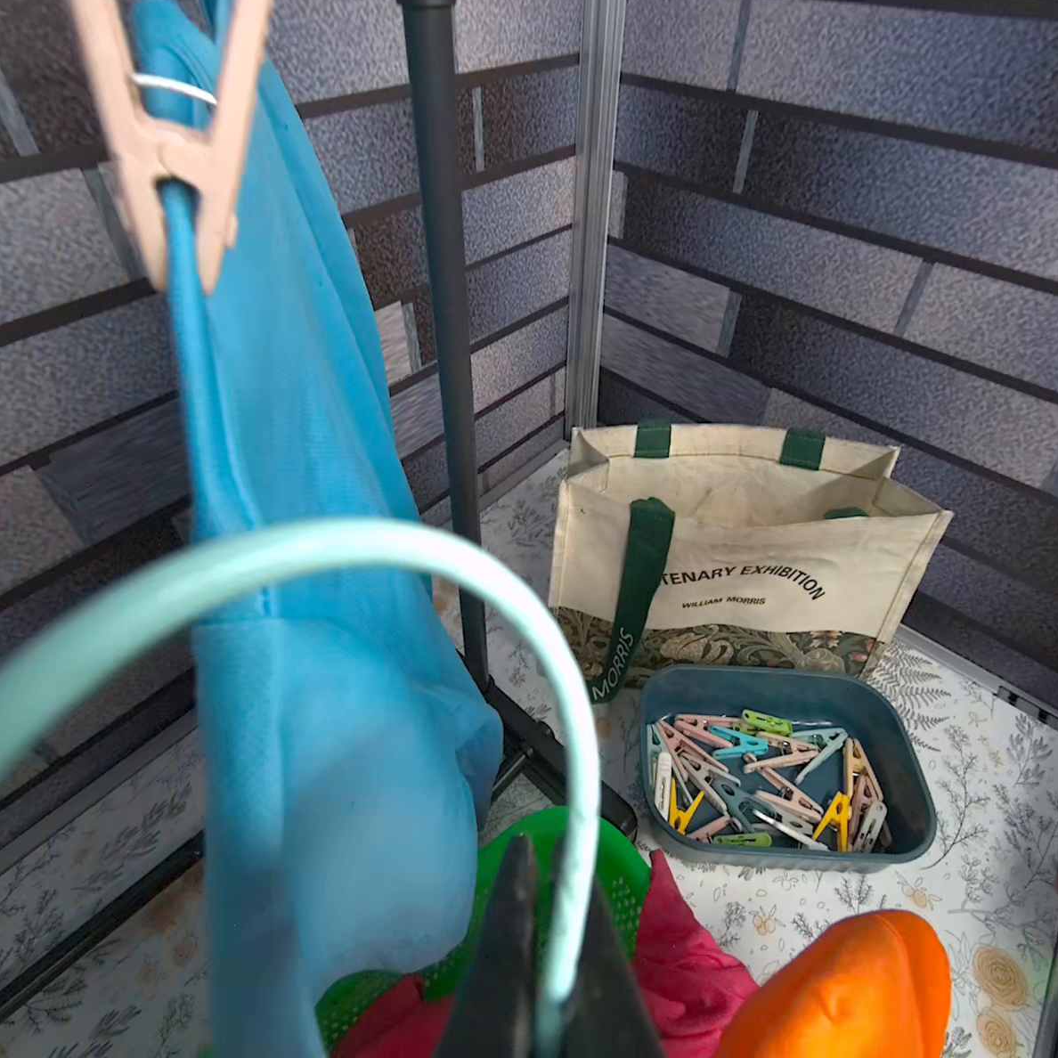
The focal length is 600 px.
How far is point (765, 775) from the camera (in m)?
0.581
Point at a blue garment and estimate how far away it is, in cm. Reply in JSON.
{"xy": [351, 729], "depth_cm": 13.7}
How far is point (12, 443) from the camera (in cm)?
43.4
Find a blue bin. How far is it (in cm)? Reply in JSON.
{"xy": [689, 688], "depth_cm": 61.4}
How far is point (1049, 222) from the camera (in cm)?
49.5
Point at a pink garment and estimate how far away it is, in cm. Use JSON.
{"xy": [695, 985], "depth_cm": 38.7}
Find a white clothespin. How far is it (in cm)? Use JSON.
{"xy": [161, 150], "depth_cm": 10.8}
